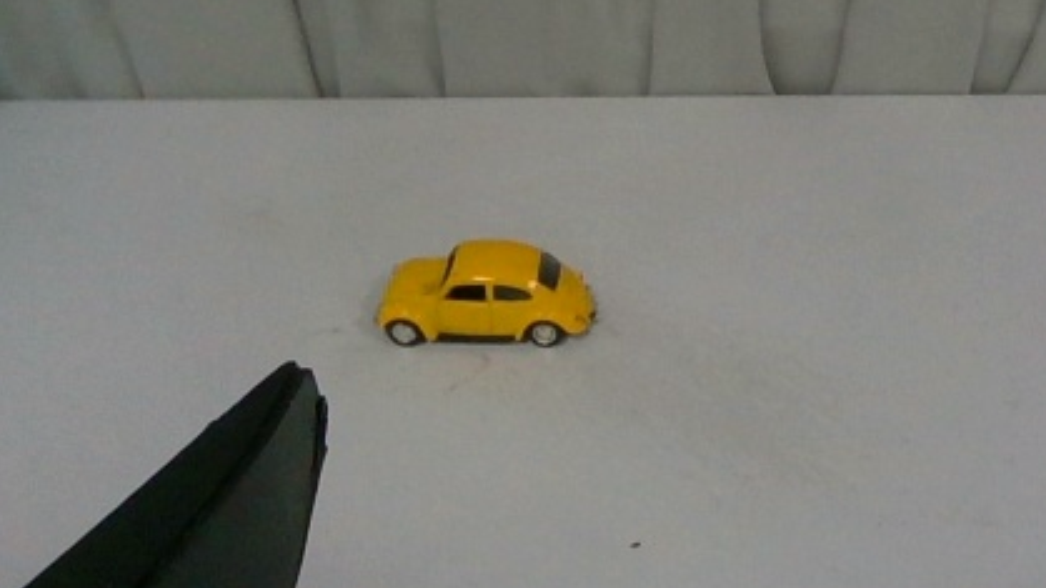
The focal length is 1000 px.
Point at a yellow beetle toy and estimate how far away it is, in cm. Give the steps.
Location: (489, 301)
Endpoints: (384, 294), (591, 294)
Size in the image = 591 − 384 = 207 px
Actual size ≈ 9.8 cm
Distance from the camera = focal length × actual size / size in the image = 1000 × 9.8 / 207 = 47.3 cm
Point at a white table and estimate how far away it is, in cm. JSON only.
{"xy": [849, 539], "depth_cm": 39.0}
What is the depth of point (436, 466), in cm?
42.5
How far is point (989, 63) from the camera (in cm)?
66.2
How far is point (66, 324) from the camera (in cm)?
51.1
